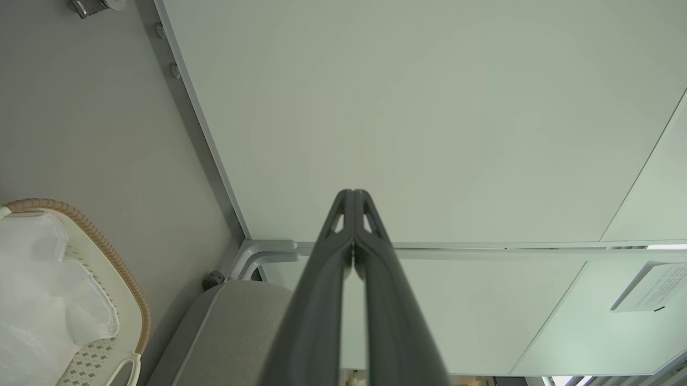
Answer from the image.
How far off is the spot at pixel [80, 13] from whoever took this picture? 15.9 inches.
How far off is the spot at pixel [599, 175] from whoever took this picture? 26.2 inches.
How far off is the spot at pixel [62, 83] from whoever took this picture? 16.3 inches.
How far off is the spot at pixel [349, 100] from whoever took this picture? 24.3 inches.
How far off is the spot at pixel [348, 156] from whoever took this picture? 27.8 inches.
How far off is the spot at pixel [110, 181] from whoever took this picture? 20.0 inches.
